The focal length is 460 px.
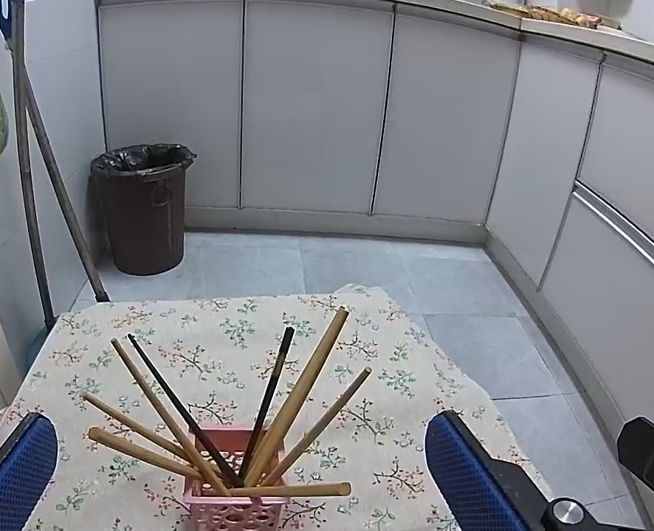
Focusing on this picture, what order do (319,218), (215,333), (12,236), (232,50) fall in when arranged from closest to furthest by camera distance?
(215,333), (12,236), (232,50), (319,218)

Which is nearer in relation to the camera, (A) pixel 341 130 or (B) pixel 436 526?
(B) pixel 436 526

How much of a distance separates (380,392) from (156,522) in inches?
11.79

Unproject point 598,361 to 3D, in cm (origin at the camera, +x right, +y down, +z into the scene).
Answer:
(64.3, 20.7, 90.9)

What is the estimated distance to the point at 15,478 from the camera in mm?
68

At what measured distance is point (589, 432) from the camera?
34.09 inches

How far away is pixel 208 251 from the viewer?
130.8cm

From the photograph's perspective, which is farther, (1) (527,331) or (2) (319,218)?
(2) (319,218)

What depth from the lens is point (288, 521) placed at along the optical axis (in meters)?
0.39

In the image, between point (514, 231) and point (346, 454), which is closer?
point (346, 454)

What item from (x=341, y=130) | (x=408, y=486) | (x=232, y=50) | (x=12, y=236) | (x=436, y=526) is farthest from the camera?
(x=341, y=130)

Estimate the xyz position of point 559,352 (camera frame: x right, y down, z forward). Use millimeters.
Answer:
(635, 220, 1100)

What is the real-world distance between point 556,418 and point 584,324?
9.25 inches

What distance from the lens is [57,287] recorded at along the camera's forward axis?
3.027ft

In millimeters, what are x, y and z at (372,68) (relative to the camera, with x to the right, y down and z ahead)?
(144, -552, 1197)

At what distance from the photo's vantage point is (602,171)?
35.65 inches

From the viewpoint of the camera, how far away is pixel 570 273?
40.82 inches

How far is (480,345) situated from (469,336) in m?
0.04

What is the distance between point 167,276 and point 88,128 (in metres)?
0.47

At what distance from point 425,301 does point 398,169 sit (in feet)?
1.36

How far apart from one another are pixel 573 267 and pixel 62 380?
110.3cm

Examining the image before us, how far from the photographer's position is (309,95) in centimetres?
122.1

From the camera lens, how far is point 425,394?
0.54 metres
